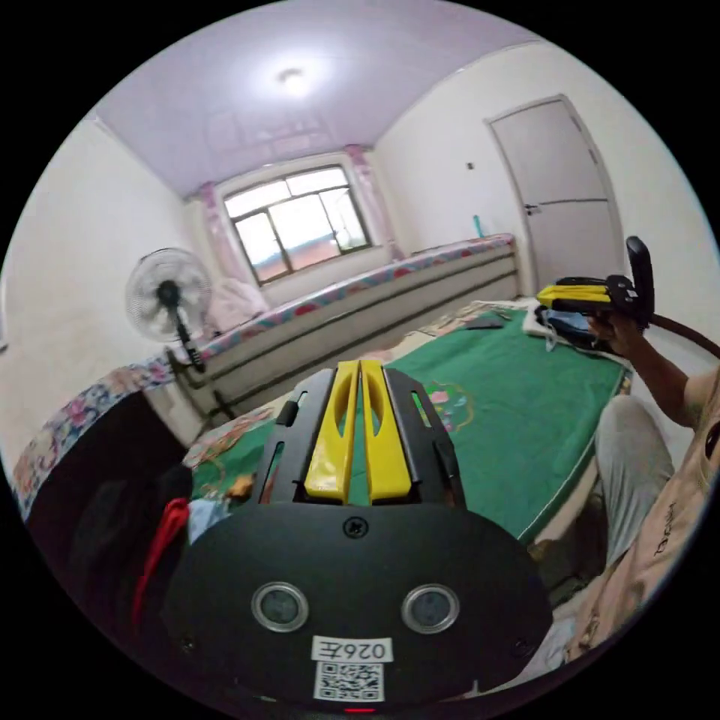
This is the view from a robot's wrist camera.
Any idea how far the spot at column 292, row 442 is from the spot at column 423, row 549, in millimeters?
~58 mm

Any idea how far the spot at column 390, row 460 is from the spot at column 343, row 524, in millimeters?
~30 mm

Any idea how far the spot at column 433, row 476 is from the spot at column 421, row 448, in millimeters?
~12 mm

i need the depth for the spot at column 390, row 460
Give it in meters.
~0.07 m

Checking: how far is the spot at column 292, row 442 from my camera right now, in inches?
~3 in

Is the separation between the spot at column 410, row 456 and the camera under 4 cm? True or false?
false

